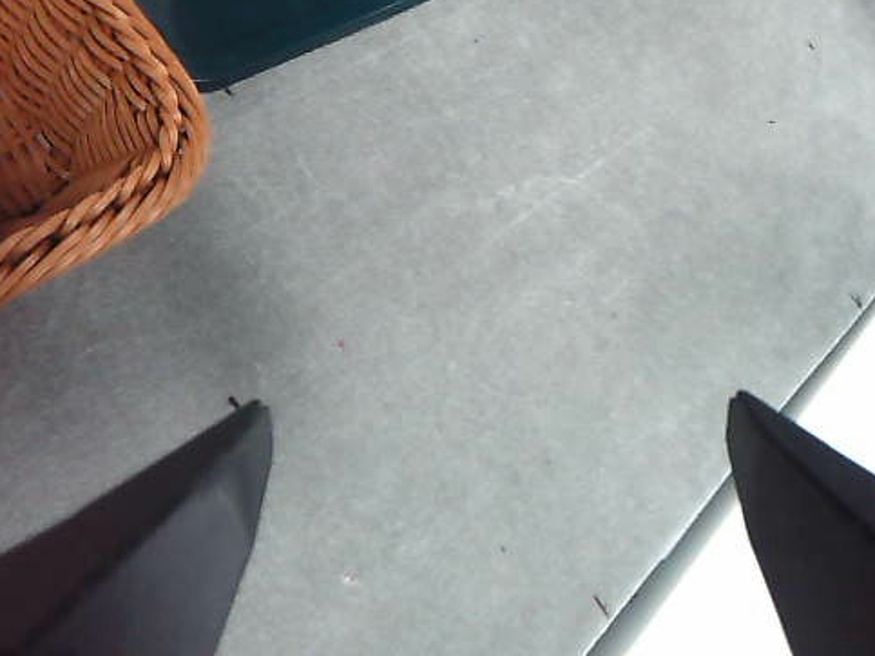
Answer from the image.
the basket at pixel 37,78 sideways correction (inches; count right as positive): -6
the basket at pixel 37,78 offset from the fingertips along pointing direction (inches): 7
